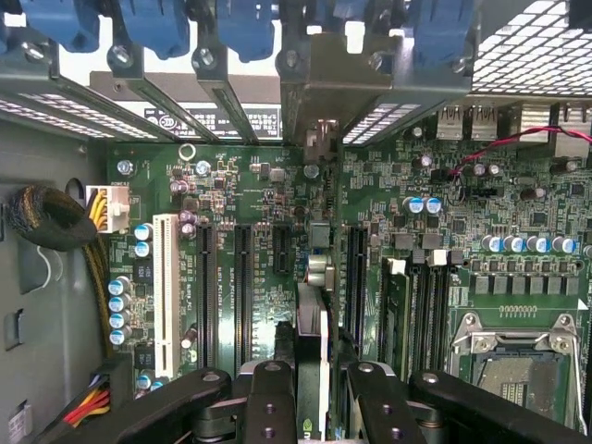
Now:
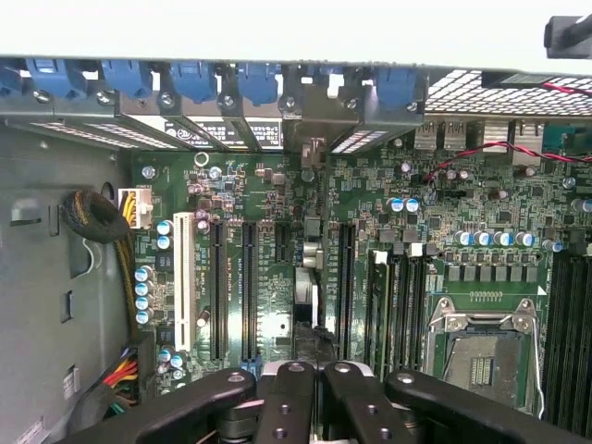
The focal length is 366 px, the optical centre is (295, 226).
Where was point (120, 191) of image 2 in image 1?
[89, 188]
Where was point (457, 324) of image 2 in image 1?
[485, 344]
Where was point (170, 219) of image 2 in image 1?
[150, 222]
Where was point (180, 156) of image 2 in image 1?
[163, 149]
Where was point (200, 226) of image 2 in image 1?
[184, 230]
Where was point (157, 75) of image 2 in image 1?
[108, 21]
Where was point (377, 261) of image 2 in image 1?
[394, 271]
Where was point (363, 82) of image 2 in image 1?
[392, 32]
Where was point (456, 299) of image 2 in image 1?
[483, 314]
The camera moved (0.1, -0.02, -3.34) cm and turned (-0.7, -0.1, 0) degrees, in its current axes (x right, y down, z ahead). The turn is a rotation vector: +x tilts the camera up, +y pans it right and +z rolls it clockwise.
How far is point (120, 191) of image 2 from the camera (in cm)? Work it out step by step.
Match in image 1: (89, 188)
Lens distortion: small
Corrected for the turn = (89, 188) rotated by (0.7, 0.1, 0) degrees = (90, 184)
Parallax in x = 90 - 120 = -30 px
Pixels from centre = 90 - 295 = -205 px
Depth = (focal length * move right - pixels from centre * move ahead) / parallax = (366 * 0.1 - (-205) * (-3.34)) / (-30) = (36.6 - 684.7) / (-30) = -648.1 / (-30) = 21.6 cm
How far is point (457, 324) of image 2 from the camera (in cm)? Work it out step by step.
Match in image 1: (485, 344)
Lens distortion: small
Corrected for the turn = (485, 344) rotated by (0.7, 0.1, 0) degrees = (485, 339)
Parallax in x = 485 - 457 = 28 px
Pixels from centre = 485 - 295 = 190 px
Depth = (focal length * move right - pixels from centre * move ahead) / parallax = (366 * 0.1 - 190 * (-3.34)) / 28 = (36.6 - (-634.6)) / 28 = 671.2 / 28 = 24.0 cm
